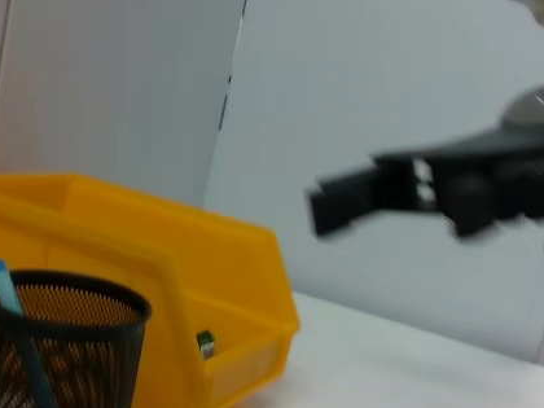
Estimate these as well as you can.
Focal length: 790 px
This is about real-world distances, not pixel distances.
Input: What distance separates the spot at column 276, row 202 from the spot at column 53, row 106? Round it.
Output: The distance is about 35 centimeters.
Input: What distance is the spot at column 143, row 80 from the camera at? Round it.
Output: I'd say 76 centimeters.
Input: How far does the camera sit from the spot at column 329, row 144? Round it.
Output: About 91 centimeters from the camera.
Input: How much farther off is the spot at column 276, row 202 than the spot at column 53, row 106? Round it.
Output: About 29 centimeters.
Input: In terms of depth, which comes first from the camera: the spot at column 18, row 395 or the spot at column 422, row 27?
Output: Pretty sure it's the spot at column 18, row 395.
Input: Depth estimate for the spot at column 452, row 7, please. Round it.
Output: Around 85 centimeters.
Input: I'm wondering how far the spot at column 143, row 80 is from the spot at column 452, row 7. Round it.
Output: 34 centimeters
